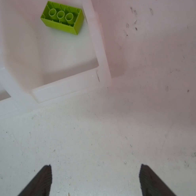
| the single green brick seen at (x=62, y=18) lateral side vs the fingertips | Left |
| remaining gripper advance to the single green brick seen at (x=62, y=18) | 17.9 centimetres |
